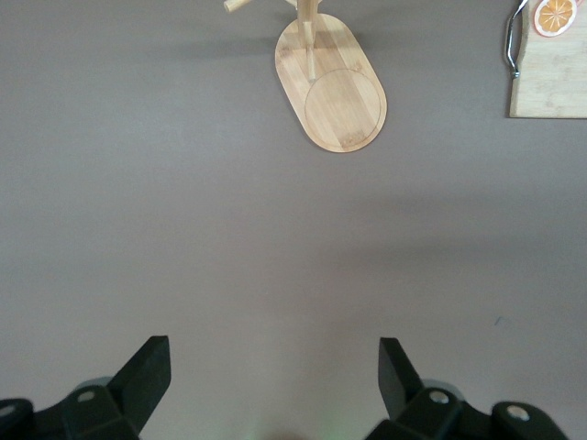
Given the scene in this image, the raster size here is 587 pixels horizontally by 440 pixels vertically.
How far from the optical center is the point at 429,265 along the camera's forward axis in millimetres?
616

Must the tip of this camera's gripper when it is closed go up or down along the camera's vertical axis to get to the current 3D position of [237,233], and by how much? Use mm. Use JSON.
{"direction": "up", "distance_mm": 46}

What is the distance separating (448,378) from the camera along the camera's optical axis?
0.654m

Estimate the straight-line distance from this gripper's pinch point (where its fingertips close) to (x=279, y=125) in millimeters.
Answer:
471

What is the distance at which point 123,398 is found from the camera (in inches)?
4.50

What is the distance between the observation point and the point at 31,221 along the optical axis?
2.016 feet

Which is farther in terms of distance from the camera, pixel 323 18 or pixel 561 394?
pixel 561 394

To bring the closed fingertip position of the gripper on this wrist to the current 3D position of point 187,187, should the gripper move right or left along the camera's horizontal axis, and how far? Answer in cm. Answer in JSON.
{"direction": "left", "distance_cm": 17.3}

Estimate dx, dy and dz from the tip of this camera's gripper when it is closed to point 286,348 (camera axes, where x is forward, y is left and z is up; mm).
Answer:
(486, 8, -166)

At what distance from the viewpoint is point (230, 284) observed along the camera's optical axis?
629 mm

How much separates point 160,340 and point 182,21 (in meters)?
0.563

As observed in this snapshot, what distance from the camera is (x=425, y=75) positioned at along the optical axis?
0.560 metres

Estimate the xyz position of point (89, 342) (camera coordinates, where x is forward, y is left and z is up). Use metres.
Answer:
(0.655, 0.385, -0.220)

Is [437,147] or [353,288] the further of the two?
[353,288]

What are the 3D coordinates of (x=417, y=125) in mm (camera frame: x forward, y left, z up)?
(574, -197, 160)

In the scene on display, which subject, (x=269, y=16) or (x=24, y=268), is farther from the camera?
(x=24, y=268)

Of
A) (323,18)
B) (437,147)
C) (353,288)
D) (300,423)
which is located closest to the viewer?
(323,18)

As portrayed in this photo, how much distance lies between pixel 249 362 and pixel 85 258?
348mm

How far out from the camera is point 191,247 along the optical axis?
24.34 inches

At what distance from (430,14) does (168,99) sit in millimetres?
434

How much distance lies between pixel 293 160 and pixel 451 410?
1.694ft

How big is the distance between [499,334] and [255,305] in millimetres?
443

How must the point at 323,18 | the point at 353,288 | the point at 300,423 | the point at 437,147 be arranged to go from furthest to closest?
the point at 300,423, the point at 353,288, the point at 437,147, the point at 323,18

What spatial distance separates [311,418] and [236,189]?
0.456 m

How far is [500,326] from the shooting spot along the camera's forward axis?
2.080 feet

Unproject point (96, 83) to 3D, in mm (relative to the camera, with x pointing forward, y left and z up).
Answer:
(572, 324, 227)

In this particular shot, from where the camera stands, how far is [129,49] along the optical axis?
562 millimetres
